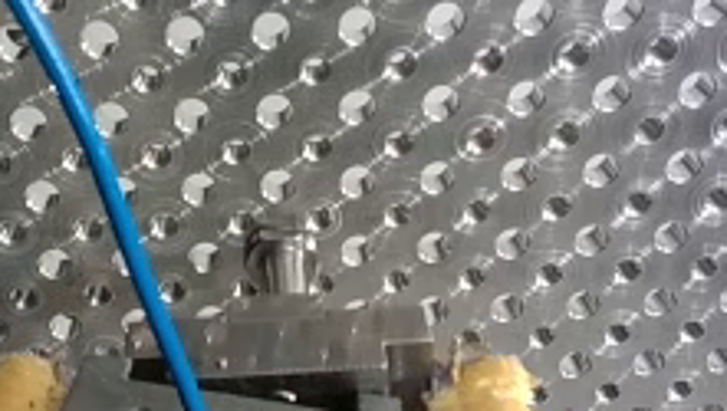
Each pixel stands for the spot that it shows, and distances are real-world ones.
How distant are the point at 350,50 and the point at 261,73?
0.022m

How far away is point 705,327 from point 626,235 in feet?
0.132

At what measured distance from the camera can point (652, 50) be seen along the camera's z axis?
0.821 ft

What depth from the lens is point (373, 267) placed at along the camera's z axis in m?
0.272

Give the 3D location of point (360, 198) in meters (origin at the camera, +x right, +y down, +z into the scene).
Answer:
(-0.001, -0.002, 0.262)

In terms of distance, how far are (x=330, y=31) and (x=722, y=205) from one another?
4.46 inches

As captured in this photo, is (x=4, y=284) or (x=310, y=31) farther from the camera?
(x=4, y=284)

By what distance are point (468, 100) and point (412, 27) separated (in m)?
0.024

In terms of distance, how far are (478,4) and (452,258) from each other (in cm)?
6.9

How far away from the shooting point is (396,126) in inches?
9.99

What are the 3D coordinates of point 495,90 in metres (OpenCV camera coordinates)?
(0.032, -0.028, 0.252)

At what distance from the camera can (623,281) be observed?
0.281 metres

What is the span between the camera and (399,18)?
0.241 m

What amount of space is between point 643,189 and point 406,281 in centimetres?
6.6

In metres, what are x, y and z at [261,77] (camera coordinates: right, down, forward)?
(-0.025, -0.032, 0.244)

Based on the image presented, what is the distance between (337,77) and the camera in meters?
0.246

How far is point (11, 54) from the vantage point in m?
0.237

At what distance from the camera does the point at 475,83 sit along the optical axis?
250 millimetres

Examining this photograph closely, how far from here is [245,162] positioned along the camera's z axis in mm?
255

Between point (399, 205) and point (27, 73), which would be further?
point (399, 205)
